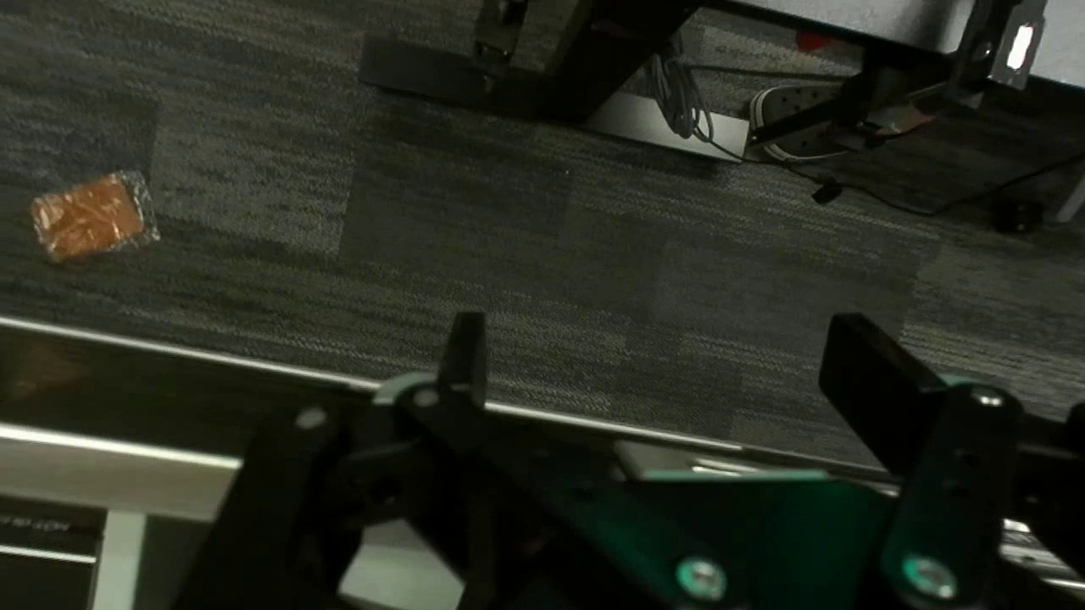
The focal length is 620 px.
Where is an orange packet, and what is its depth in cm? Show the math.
Position in the image: (90, 215)
Opposite edges: (35, 232), (150, 203)
Span in the image = sqrt((150 - 35)^2 + (232 - 203)^2) = 119 px
Physical span ≈ 20.3 cm
Depth = focal length * physical span / span in the image = 620 * 20.3 / 119 = 105.8 cm
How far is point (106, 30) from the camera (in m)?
1.099
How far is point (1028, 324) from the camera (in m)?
1.319
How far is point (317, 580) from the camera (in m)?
0.083
